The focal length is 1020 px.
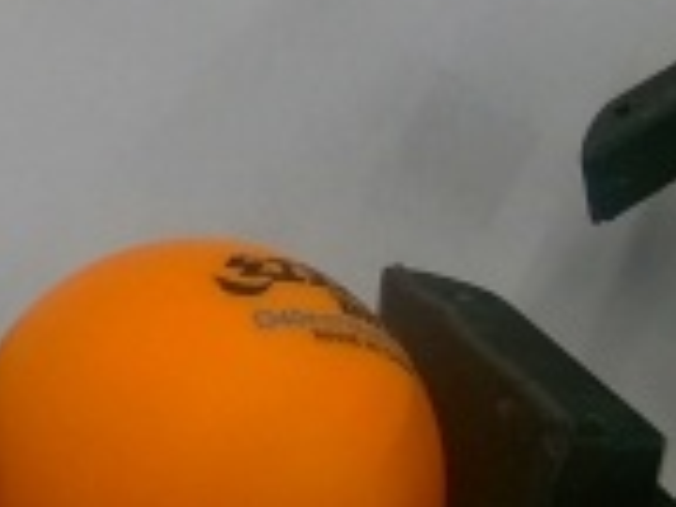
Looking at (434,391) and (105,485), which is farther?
(434,391)

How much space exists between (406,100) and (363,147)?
0.071ft

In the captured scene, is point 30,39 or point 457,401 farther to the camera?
point 30,39

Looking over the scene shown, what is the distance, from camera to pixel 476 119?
263 millimetres

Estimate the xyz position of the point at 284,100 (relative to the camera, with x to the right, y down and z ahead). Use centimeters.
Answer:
(-1.3, -3.5, 24.0)

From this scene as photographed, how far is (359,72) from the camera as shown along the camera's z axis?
10.09 inches

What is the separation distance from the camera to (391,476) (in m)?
0.082

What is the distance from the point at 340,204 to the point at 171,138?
0.039 meters

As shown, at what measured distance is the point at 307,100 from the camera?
243 millimetres

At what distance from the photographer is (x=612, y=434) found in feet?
0.260

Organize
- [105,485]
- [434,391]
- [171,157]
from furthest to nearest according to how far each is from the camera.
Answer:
[171,157]
[434,391]
[105,485]

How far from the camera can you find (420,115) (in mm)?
256

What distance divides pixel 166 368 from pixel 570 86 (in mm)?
223

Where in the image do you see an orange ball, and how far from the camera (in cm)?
(204, 481), 7.5 cm

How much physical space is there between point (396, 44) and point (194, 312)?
19.6 centimetres

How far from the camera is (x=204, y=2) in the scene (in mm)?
250

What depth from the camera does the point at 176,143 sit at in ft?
0.719

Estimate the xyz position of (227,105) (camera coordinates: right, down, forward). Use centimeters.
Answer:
(-2.5, -3.3, 23.2)
